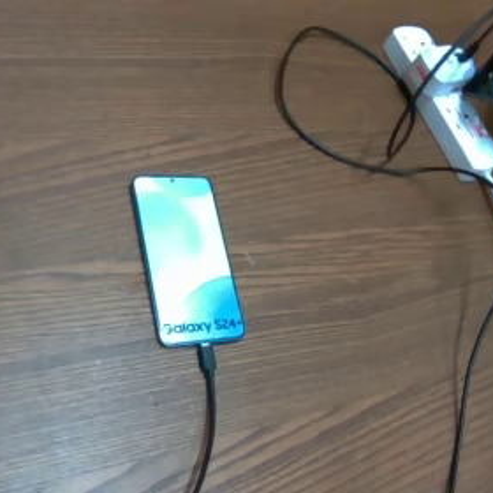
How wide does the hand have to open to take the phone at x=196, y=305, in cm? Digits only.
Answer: 7.5
